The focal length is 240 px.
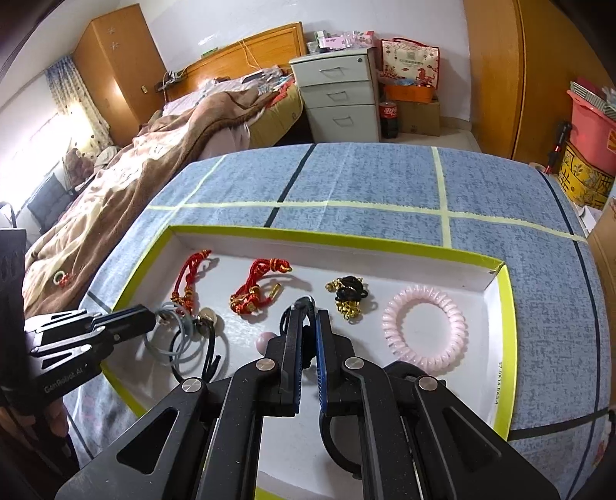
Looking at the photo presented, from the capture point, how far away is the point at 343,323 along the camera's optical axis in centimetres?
13.9

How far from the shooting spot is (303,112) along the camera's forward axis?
44.22 inches

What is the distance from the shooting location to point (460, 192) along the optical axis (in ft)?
0.593

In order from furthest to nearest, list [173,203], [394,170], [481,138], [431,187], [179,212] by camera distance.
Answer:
[481,138] → [173,203] → [179,212] → [394,170] → [431,187]

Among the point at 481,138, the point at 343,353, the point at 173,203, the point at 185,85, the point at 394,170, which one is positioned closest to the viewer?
the point at 343,353

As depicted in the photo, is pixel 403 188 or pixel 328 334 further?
pixel 403 188

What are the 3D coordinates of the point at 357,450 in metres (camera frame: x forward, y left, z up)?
(0.092, -0.027, -0.100)

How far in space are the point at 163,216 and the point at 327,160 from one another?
9.23 inches

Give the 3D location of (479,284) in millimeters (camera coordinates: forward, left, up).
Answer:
(120, -109, -16)

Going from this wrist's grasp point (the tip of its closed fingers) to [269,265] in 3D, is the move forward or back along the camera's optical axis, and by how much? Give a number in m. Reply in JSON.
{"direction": "forward", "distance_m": 0.030}

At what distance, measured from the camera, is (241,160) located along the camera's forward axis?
31.7 cm

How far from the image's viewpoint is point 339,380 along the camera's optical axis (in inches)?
2.89

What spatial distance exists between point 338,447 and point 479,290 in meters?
0.127

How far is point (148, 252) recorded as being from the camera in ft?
0.615

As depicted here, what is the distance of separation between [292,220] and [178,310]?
0.408 ft

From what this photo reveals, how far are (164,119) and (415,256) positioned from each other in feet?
6.485

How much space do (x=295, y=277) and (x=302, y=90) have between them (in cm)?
122.0

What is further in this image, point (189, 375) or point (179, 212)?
point (179, 212)

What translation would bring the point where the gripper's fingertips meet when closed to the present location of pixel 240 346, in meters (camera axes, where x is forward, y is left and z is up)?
(0.016, 0.045, -0.022)

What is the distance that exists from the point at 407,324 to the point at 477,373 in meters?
0.056

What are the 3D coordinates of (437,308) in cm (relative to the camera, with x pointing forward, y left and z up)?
(12.7, -8.1, -3.1)

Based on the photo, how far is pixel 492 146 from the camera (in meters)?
0.765

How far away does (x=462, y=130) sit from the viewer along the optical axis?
1.162 metres

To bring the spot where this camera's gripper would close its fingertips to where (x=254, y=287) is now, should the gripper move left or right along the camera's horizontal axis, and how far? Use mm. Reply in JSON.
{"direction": "left", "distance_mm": 37}

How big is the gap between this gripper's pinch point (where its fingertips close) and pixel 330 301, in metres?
0.027

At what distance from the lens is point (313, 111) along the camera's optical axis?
3.622ft

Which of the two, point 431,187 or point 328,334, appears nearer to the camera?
point 328,334
